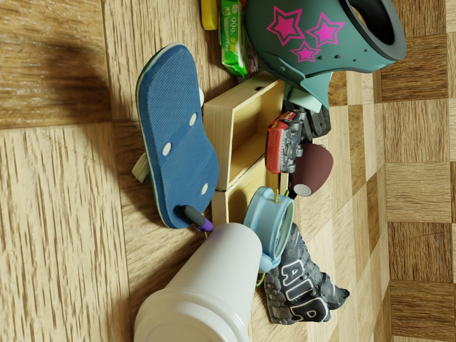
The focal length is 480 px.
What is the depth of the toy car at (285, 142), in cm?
80.3
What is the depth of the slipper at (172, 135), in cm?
55.5
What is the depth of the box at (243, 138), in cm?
79.1
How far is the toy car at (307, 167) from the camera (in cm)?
110.7
